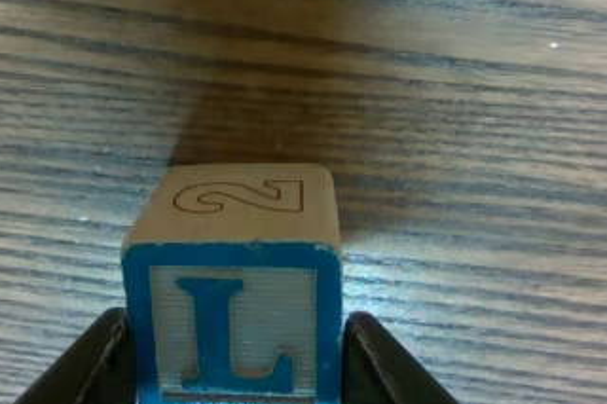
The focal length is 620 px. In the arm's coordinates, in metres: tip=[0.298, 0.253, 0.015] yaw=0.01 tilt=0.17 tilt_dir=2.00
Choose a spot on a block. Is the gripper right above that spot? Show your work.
Block: pixel (232, 243)
Spot straight below the gripper: (236, 344)
Error right in the image ≈ 0.000 m
Error up in the image ≈ 0.021 m
Image right, in the arm's axes = (cos(yaw), sin(yaw)) = (cos(0.01), sin(0.01)) = (1.000, 0.010)
Image up, in the arm's axes = (-sin(yaw), cos(yaw)) = (-0.010, 1.000)
Move = error right * image right + error up * image up = 0.000 * (1.000, 0.010) + 0.021 * (-0.010, 1.000) = (0.000, 0.021) m
Goal = tip + move = (0.298, 0.253) + (0.000, 0.021) = (0.298, 0.274) m
Length of the move = sqrt(0.000^2 + 0.021^2) = 0.021 m
Lined up (within 0.02 m)? 0.021 >= 0.02, so no
